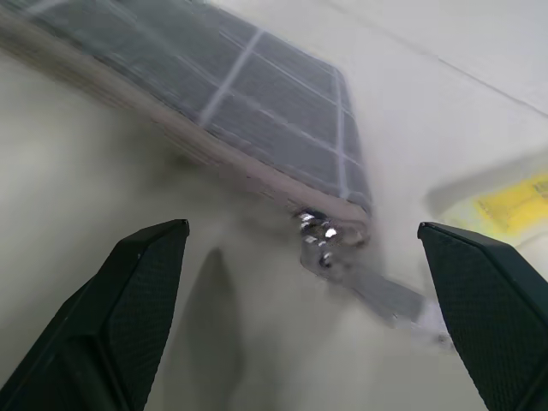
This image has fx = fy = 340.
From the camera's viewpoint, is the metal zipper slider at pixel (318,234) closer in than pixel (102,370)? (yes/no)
No.
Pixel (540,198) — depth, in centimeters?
15.8 centimeters.
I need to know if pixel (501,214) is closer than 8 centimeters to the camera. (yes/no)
No.
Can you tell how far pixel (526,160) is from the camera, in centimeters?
18.9 centimeters.
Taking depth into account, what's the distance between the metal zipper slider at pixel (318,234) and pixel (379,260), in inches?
1.2 inches.
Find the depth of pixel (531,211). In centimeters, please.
15.4 centimeters.
